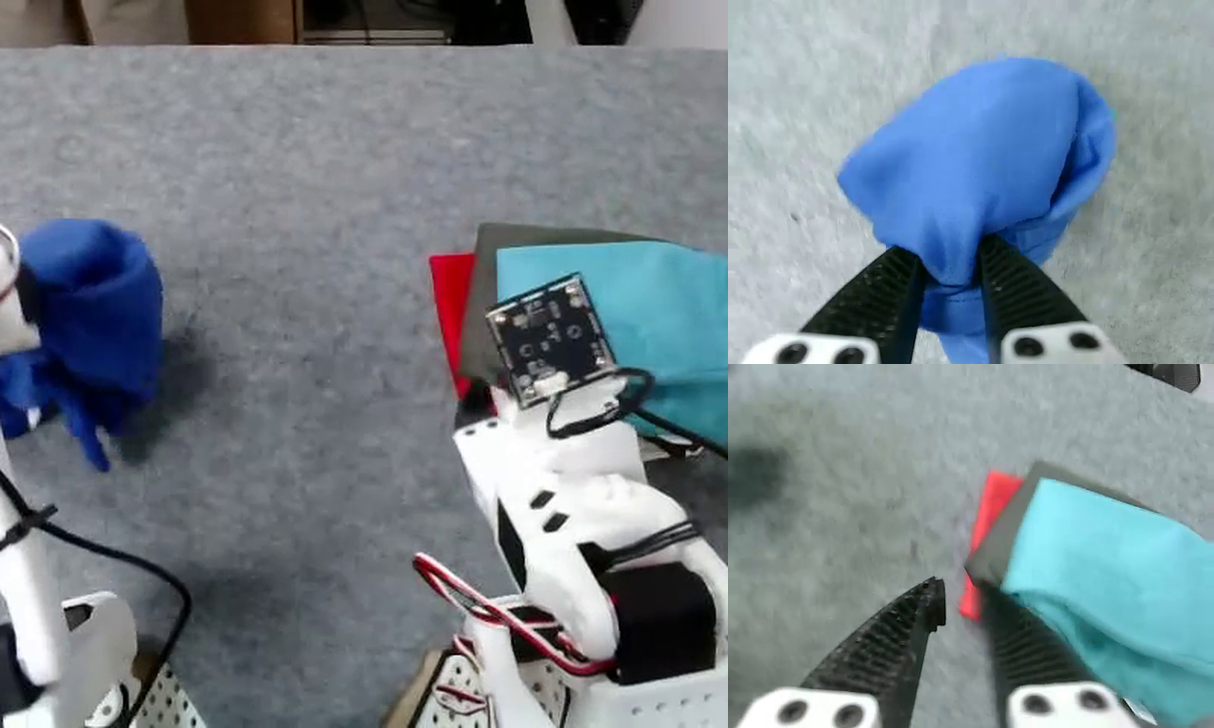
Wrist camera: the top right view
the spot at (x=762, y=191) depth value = 0.297 metres
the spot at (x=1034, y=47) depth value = 0.284 metres
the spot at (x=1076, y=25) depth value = 0.282 metres
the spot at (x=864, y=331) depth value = 0.080 metres
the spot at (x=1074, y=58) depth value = 0.282 metres
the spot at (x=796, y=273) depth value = 0.291 metres
